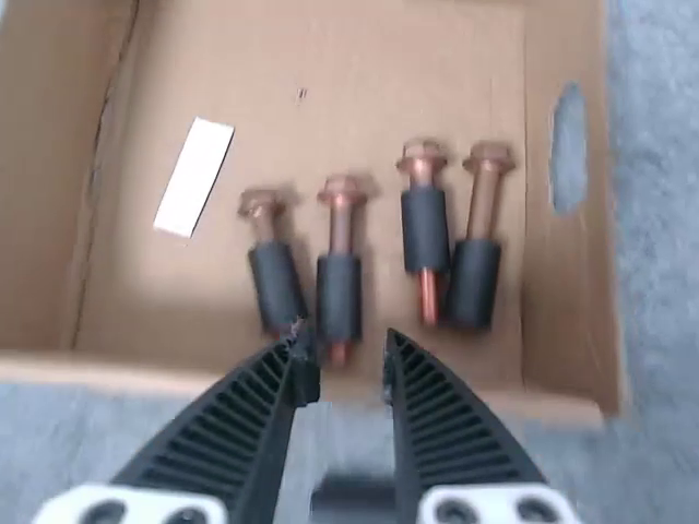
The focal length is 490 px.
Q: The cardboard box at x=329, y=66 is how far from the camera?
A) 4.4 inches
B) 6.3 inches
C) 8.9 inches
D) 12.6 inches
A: C
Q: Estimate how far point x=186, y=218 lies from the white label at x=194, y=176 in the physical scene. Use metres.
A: 0.019 metres.
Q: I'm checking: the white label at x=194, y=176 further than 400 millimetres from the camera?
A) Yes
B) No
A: B
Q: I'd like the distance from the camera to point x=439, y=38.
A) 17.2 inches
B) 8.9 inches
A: B
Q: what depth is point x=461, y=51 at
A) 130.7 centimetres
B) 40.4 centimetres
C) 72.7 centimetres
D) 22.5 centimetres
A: D
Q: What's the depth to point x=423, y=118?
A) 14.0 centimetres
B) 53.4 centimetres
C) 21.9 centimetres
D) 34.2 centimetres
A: C
